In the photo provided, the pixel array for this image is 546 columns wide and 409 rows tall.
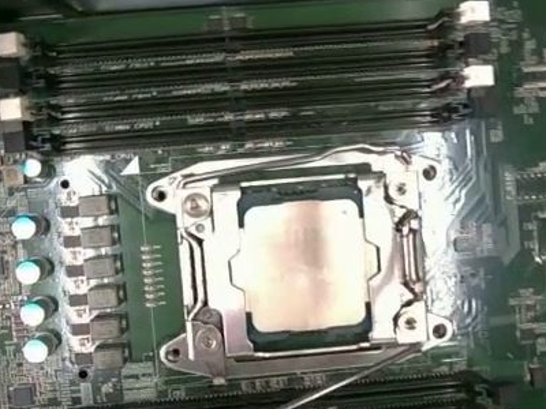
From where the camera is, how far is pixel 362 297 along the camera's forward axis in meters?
0.186

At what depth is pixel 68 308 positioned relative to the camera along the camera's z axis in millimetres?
184

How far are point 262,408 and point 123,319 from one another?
58 millimetres

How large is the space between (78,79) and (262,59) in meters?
0.063

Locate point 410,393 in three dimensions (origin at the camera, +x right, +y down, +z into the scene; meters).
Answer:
(0.049, 0.068, 0.192)

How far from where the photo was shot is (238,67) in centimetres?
18.6

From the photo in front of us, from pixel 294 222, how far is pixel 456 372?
82mm

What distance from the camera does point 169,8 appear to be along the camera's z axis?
0.616ft

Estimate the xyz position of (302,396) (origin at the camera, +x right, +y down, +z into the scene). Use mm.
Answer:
(10, 68, 189)

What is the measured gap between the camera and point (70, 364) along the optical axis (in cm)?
18.4

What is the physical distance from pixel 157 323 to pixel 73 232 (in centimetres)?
4.3

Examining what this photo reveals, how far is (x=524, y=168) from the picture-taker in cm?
19.9

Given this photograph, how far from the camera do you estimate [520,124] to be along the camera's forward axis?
19.9cm

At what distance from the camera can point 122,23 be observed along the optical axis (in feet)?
0.608

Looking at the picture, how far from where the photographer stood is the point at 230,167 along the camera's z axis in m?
0.188

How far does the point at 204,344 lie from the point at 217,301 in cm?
1.6

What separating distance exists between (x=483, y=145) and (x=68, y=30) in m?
0.151

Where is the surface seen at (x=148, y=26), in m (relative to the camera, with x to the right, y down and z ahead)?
(-0.043, -0.061, 0.186)
